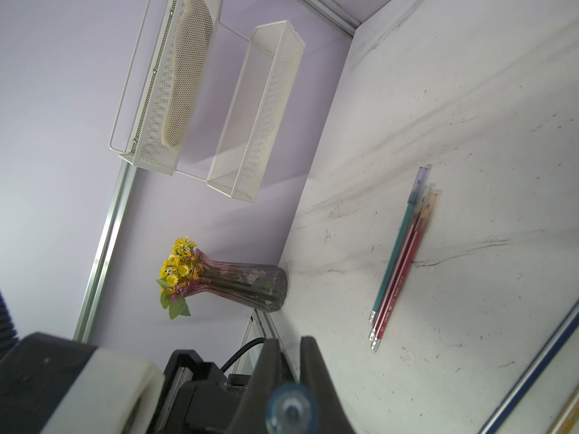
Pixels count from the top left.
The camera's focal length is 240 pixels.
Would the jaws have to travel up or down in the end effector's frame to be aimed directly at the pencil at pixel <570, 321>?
down
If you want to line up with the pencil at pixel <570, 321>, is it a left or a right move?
right
